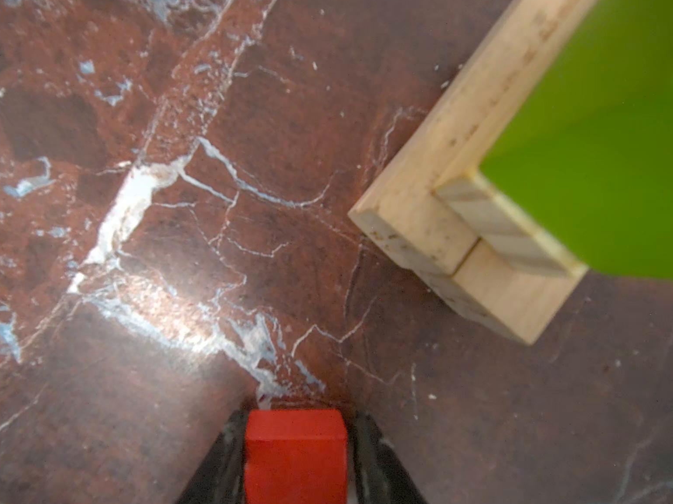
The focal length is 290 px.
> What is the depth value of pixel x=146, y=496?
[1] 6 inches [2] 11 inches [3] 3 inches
3
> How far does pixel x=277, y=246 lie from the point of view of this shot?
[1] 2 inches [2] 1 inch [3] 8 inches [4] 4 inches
4
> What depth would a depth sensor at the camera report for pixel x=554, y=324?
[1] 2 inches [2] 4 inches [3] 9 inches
2
